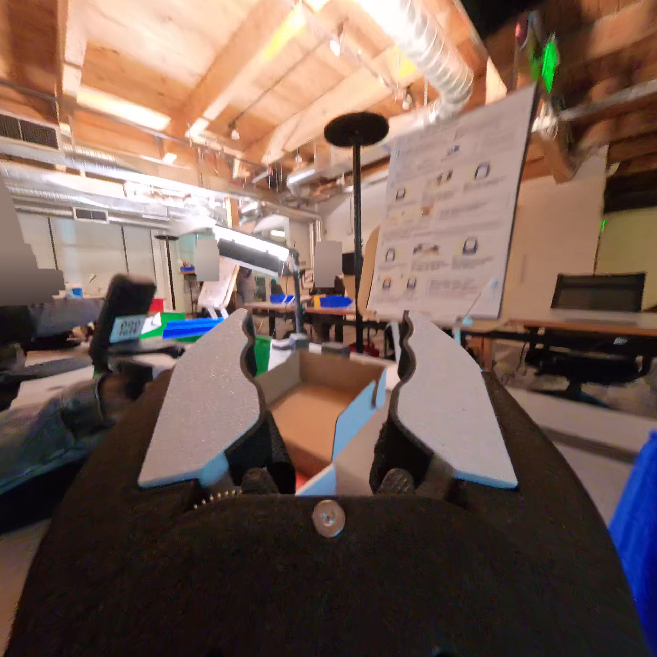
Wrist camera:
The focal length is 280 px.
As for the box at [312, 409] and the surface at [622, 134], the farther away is the surface at [622, 134].
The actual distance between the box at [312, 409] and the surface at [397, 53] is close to 3.9 m.
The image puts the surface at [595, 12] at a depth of 2.6 m.
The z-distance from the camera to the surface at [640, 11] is 2.5 m.
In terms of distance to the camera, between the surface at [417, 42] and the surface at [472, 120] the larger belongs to the surface at [417, 42].
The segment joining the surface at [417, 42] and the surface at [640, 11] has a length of 2.4 m.
